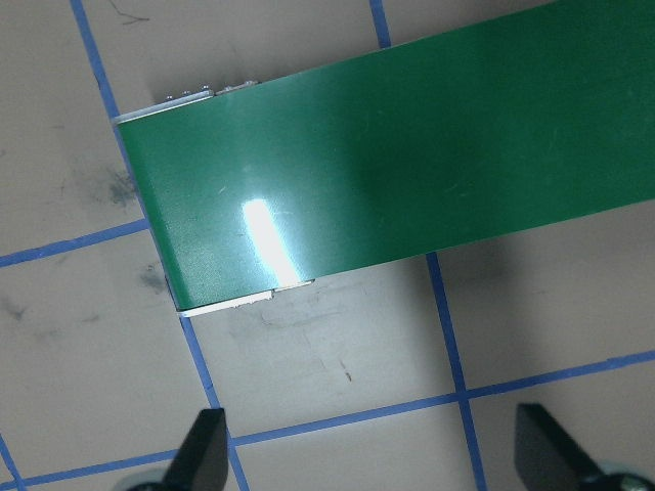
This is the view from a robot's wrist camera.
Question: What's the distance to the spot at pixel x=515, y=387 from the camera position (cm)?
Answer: 46 centimetres.

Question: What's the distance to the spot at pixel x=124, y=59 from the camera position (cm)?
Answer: 41 centimetres.

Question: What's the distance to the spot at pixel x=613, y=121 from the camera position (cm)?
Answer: 34 centimetres.

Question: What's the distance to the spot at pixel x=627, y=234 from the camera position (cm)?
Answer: 42 centimetres.

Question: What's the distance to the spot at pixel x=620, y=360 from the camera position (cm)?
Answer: 44 centimetres.

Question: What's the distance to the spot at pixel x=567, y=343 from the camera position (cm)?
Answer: 44 centimetres.

